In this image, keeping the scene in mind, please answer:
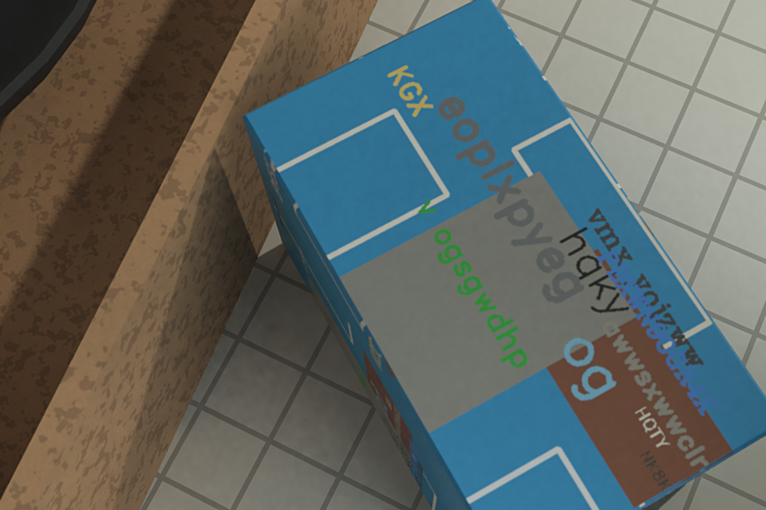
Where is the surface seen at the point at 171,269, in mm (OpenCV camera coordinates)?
(-48, 3, 247)

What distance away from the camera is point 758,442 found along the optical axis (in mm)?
294

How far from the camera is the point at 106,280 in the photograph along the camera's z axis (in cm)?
31.1

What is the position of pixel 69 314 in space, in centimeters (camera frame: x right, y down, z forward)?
(-8.8, 1.7, 30.7)

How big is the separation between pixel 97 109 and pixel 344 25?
0.260 ft

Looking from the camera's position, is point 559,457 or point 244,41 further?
point 244,41

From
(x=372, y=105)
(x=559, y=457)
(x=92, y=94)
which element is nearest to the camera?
(x=559, y=457)

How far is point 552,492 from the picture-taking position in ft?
0.69

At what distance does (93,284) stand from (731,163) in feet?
0.62

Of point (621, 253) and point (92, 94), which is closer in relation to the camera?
point (621, 253)

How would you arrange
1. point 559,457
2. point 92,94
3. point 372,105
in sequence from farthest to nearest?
point 92,94
point 372,105
point 559,457

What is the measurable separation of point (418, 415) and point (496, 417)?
0.051 feet

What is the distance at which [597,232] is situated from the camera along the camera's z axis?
0.750 feet

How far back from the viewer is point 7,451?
0.967ft

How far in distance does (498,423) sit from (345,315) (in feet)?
0.15

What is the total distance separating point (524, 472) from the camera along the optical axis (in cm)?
21.2

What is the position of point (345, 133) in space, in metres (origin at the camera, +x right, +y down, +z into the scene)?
(-0.008, -0.026, 0.238)

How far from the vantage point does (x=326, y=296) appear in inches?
10.48

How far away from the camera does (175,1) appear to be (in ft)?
1.12

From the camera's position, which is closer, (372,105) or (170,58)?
(372,105)

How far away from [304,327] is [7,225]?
0.09 meters

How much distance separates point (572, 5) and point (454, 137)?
12.4 cm

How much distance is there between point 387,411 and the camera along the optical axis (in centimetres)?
26.8
